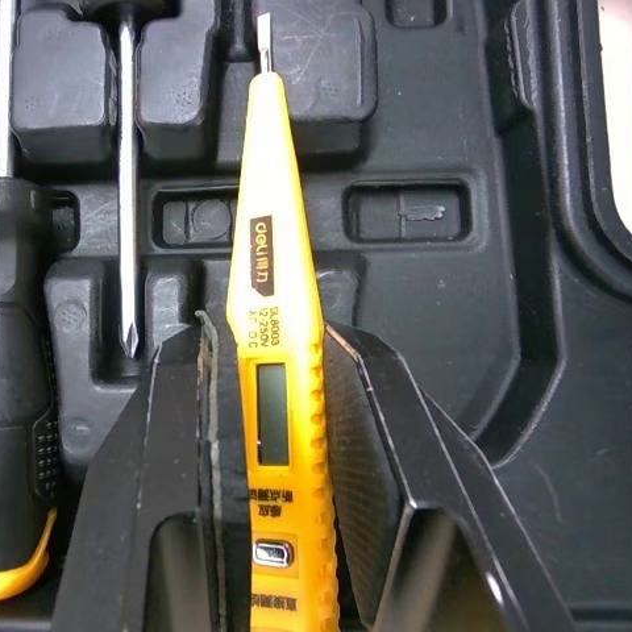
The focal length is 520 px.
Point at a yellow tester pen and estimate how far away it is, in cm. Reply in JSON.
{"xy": [265, 250], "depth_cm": 9.9}
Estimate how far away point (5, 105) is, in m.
0.11
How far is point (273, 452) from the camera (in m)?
0.09
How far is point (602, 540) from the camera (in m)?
0.10
